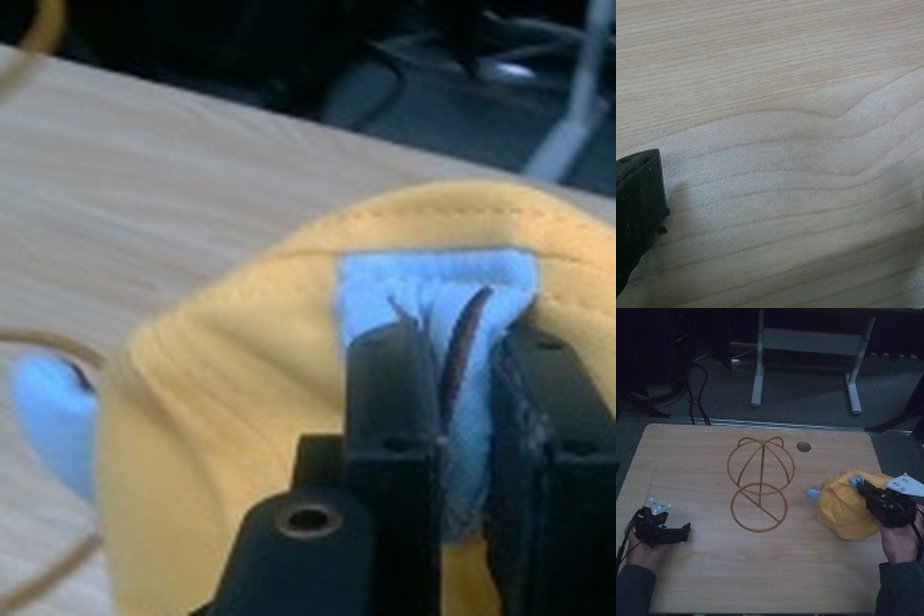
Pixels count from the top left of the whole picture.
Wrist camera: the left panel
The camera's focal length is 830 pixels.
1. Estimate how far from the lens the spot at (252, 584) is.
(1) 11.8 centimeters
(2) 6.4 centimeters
2
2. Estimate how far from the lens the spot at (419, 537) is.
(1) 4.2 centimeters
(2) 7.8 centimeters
2
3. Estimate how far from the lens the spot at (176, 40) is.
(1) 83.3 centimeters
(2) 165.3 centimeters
2
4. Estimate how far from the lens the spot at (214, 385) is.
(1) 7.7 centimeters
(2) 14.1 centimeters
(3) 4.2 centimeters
2
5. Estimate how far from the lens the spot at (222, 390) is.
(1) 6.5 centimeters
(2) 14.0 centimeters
2
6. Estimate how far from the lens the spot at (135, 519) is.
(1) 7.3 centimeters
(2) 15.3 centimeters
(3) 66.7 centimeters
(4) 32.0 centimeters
2
